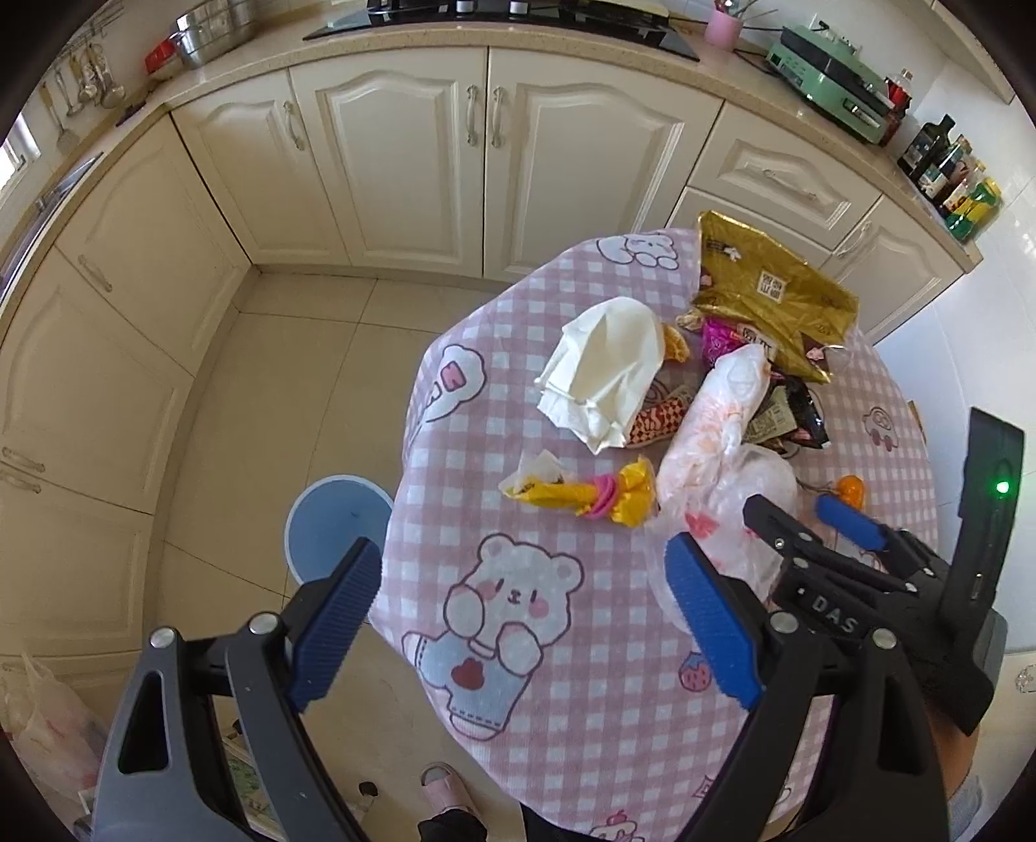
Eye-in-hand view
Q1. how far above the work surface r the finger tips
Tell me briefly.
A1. The fingertips are 11.2 centimeters off the work surface.

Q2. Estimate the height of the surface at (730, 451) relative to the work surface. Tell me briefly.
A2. Relative to the work surface, the height of the surface at (730, 451) is 5.6 centimeters.

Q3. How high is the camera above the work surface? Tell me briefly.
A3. The camera is 24.7 centimeters above the work surface.

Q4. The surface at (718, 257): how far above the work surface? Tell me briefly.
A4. The surface at (718, 257) is 6.9 centimeters above the work surface.

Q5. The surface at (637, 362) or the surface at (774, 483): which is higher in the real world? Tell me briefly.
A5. Of the surface at (637, 362) and the surface at (774, 483), the surface at (774, 483) is higher.

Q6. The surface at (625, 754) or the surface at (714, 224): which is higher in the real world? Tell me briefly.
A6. The one that's higher is the surface at (714, 224).

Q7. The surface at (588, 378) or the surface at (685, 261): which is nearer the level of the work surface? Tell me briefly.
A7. Of the surface at (588, 378) and the surface at (685, 261), the surface at (685, 261) is lower.

